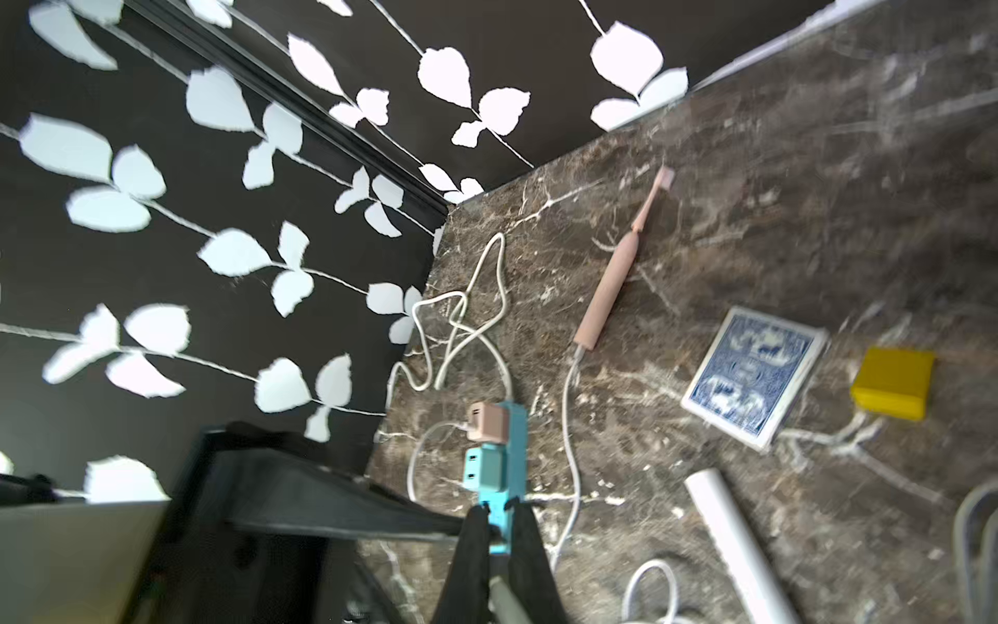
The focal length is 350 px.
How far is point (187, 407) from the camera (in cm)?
59.0
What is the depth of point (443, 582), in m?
0.464
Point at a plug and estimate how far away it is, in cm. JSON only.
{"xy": [486, 414], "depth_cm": 41.1}
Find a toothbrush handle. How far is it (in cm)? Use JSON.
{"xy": [615, 274], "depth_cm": 40.6}
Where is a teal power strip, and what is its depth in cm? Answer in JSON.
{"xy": [494, 462], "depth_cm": 39.7}
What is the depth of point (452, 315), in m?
0.654
